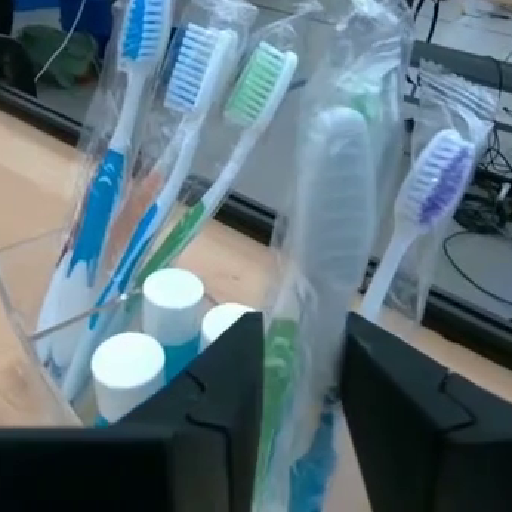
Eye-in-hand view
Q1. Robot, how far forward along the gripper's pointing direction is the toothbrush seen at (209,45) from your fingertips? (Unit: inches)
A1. 3.0 in.

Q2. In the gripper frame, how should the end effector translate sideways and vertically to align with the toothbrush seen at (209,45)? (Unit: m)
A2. Left by 0.025 m; up by 0.063 m.

